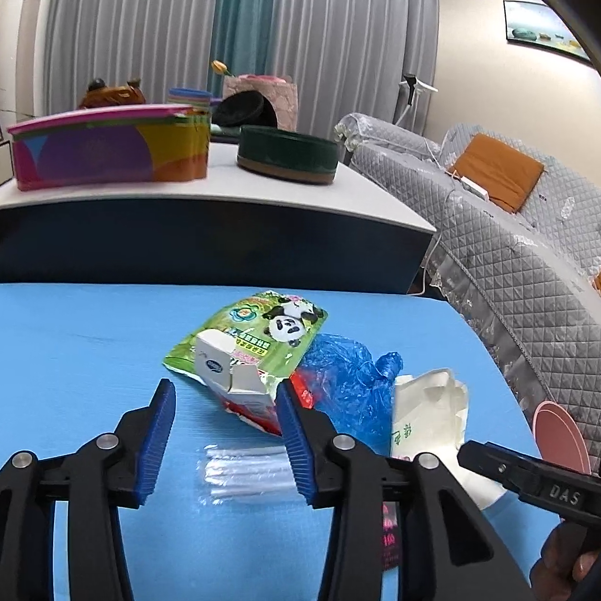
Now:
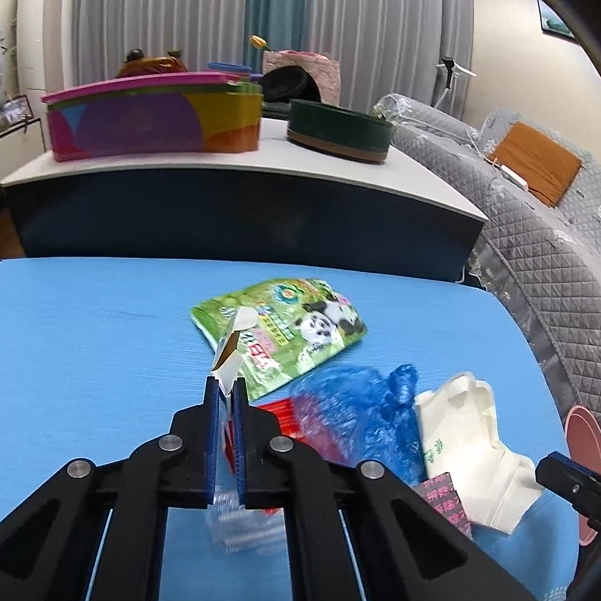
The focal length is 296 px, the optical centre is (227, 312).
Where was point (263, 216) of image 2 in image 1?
[211, 241]
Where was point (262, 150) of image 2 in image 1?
[210, 178]
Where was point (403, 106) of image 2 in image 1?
[364, 124]
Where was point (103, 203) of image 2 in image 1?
[62, 232]
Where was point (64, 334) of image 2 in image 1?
[27, 358]
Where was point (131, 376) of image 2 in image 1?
[87, 396]
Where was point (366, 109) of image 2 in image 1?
[327, 129]
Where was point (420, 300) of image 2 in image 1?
[369, 315]
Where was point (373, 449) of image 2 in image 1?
hidden
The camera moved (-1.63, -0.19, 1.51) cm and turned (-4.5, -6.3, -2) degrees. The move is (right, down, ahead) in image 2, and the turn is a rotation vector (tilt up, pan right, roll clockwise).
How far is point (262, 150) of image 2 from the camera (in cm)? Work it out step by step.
Same point in image 1: (210, 178)
Lens distortion: too large to triangulate
Depth by eye ≈ 28.2 cm
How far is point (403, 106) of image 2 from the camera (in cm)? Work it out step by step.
Same point in image 1: (364, 124)
Lens distortion: too large to triangulate
Depth by eye ≈ 107.9 cm
